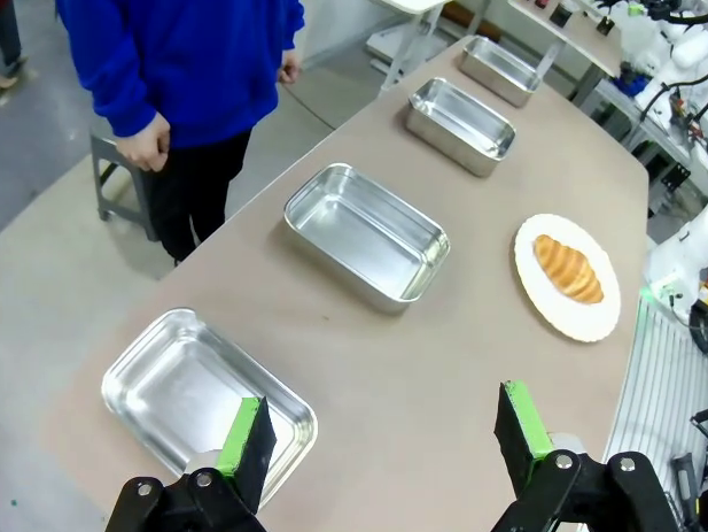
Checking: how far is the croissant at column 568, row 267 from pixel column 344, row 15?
about 210.1 centimeters
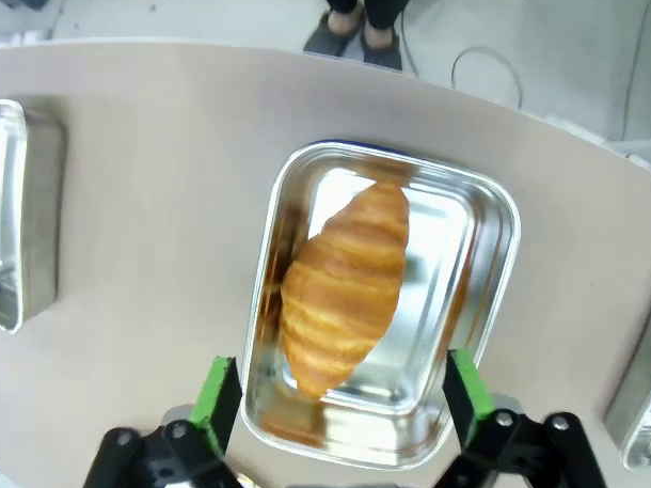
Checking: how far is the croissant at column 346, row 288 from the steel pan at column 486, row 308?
about 8.1 centimeters
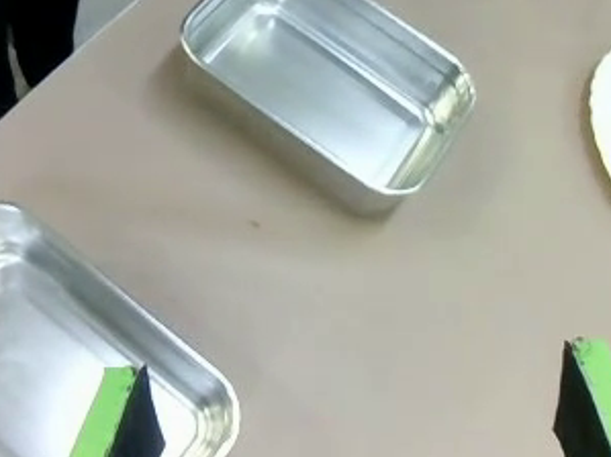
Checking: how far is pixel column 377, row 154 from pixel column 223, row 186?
about 11.5 centimeters
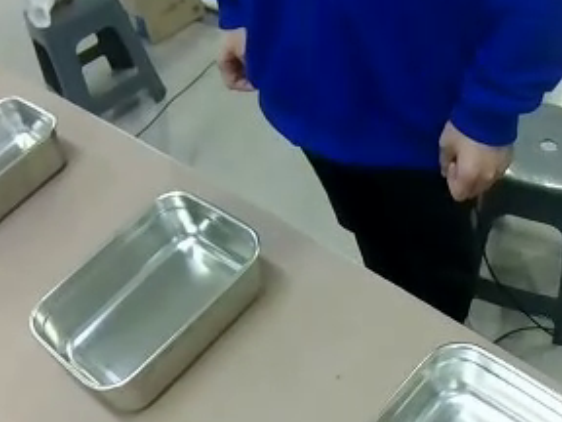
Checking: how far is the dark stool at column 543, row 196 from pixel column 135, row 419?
about 88.7 centimeters
